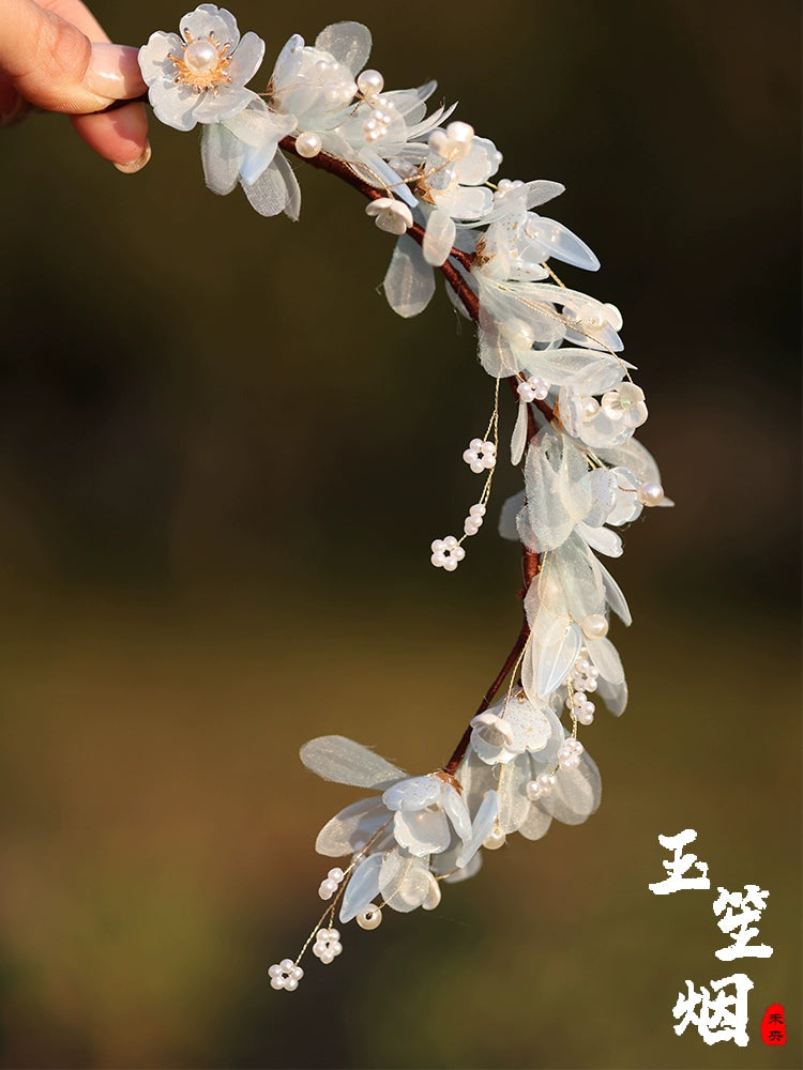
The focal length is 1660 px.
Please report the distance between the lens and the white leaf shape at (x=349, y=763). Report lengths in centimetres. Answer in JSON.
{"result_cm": 49.7}
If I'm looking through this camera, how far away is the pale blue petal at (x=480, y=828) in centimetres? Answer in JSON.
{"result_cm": 46.2}
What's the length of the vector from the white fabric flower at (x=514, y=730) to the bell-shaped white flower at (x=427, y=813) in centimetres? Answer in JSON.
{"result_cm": 3.5}
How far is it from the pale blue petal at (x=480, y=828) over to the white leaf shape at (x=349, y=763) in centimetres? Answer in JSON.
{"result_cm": 5.3}
